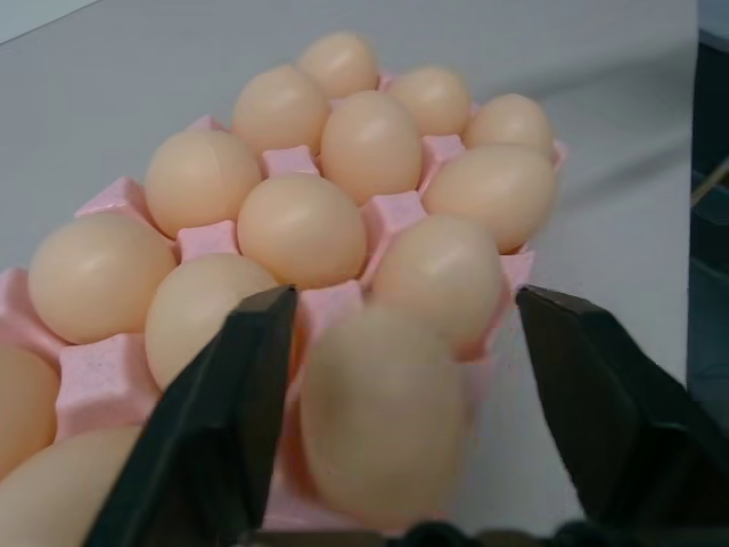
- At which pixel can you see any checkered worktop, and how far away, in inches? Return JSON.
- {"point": null, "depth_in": null}
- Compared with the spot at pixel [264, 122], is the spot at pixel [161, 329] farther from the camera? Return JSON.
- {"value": false}
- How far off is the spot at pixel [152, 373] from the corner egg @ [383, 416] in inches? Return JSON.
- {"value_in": 2.4}
